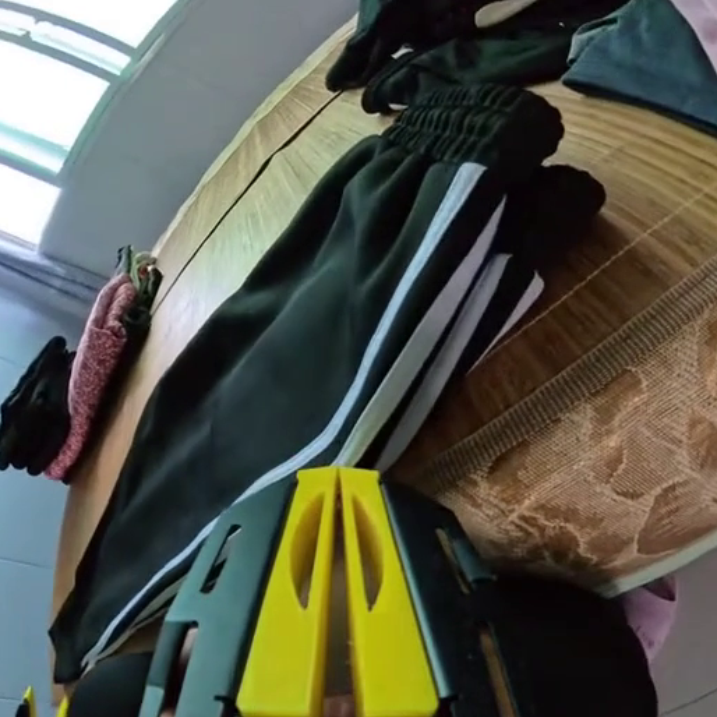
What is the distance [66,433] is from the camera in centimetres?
116.5

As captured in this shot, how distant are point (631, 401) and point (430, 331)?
0.120 meters

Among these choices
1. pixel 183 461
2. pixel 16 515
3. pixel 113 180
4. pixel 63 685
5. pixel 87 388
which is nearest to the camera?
pixel 183 461

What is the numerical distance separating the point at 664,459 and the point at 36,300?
3.896 metres

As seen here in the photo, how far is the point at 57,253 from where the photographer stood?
2.654m

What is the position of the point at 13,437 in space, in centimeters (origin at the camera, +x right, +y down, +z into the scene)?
(-121.8, 16.9, 104.8)

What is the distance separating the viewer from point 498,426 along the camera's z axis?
8.55 inches

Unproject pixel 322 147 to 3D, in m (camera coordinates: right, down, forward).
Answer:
(-0.064, -0.421, 0.744)

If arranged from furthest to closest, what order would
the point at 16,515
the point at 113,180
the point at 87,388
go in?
the point at 113,180 → the point at 16,515 → the point at 87,388

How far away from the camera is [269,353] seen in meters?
0.371

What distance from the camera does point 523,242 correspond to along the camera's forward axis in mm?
189

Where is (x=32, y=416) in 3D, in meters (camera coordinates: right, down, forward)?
(-1.129, 0.107, 1.081)

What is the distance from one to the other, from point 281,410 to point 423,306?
188 mm

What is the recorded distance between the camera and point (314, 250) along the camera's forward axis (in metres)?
0.430

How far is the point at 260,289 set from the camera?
485 millimetres

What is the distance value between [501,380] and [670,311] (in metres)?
0.107

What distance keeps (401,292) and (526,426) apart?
3.99 inches

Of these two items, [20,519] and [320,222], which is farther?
[20,519]

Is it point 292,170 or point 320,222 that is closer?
point 320,222

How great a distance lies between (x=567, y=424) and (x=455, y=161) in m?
0.156

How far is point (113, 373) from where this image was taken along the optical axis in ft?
3.682

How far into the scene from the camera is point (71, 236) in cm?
260.9
